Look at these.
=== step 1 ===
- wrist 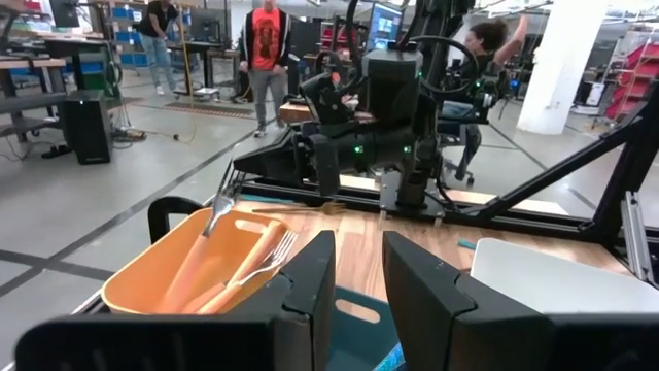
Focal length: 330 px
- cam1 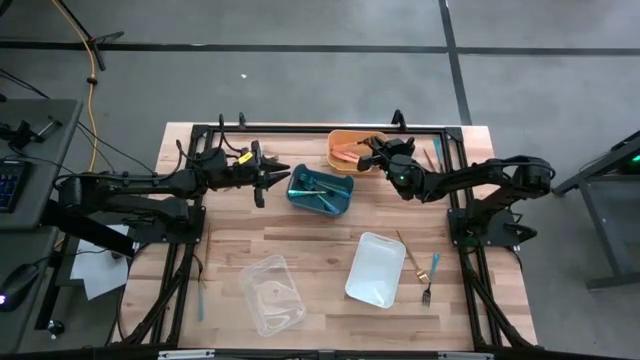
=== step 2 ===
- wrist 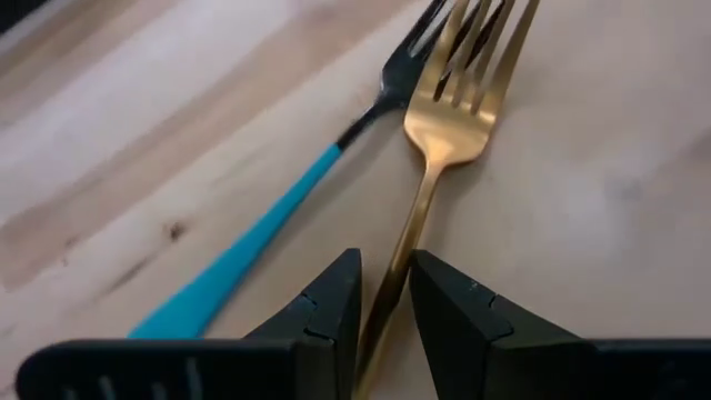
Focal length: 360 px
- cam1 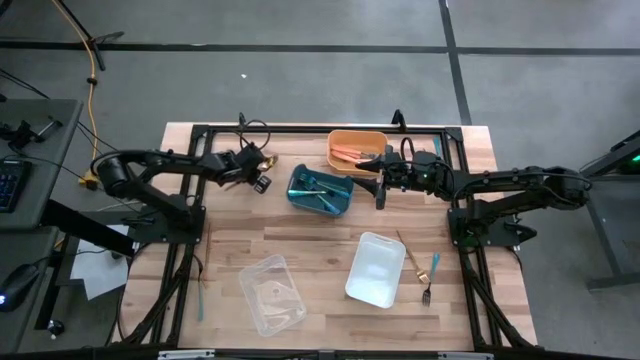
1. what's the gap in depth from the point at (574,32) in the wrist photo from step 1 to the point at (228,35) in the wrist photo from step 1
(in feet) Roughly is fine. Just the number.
3
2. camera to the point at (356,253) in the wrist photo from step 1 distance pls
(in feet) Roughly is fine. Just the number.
2
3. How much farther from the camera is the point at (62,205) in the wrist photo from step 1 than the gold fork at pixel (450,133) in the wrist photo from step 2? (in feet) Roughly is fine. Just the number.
7
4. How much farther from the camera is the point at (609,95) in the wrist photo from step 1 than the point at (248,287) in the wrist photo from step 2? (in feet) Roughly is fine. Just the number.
17
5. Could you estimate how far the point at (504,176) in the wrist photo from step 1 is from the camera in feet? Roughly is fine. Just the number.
11
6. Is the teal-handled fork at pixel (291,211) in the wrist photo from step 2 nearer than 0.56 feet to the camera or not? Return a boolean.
true
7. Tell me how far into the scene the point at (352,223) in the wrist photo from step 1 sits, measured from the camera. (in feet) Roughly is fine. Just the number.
2
